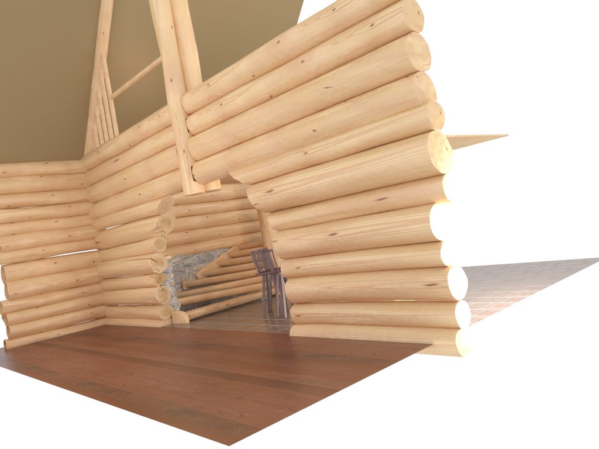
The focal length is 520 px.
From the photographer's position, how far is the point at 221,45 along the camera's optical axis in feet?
47.7

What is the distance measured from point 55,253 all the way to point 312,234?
8486mm

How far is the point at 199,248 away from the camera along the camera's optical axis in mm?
13654

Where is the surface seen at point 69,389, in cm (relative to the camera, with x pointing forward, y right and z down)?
(704, -313, 224)

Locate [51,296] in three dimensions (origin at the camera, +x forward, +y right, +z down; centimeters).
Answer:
(1284, -615, 179)

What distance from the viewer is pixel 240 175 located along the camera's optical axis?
865 centimetres

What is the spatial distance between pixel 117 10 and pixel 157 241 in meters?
5.60

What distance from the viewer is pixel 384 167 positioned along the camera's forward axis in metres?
6.36

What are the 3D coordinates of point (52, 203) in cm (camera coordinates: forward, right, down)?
(1312, -625, -53)

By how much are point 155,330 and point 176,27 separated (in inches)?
243

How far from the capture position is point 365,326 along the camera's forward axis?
276 inches

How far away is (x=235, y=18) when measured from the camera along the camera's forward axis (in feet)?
47.0

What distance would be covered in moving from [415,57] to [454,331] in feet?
10.6

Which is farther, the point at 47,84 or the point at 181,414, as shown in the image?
the point at 47,84

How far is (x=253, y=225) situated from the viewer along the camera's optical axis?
14872mm

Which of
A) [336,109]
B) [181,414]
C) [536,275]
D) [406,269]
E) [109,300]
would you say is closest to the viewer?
[181,414]

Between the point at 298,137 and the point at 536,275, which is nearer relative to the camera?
the point at 298,137

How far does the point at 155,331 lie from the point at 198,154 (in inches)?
154

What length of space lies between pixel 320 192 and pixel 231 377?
2.75m

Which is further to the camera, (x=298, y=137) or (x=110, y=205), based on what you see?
(x=110, y=205)

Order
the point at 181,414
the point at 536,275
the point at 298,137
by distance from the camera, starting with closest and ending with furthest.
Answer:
the point at 181,414 → the point at 298,137 → the point at 536,275

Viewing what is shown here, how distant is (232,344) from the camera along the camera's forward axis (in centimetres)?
816

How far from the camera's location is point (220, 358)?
7.33 metres
